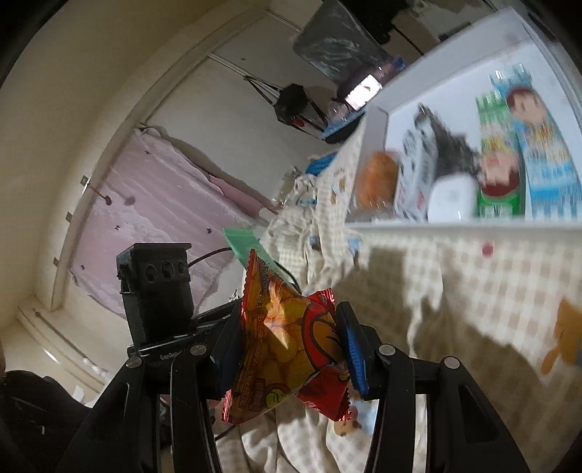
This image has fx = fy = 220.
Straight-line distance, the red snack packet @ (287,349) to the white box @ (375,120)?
It's about 308 mm.
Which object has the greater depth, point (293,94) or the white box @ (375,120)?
Point (293,94), it's more distant.
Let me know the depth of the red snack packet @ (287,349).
89 mm, roughly.
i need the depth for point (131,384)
Maybe 52 mm.
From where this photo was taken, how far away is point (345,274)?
Maybe 293 mm.
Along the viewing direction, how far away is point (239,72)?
Estimated at 1305 mm.
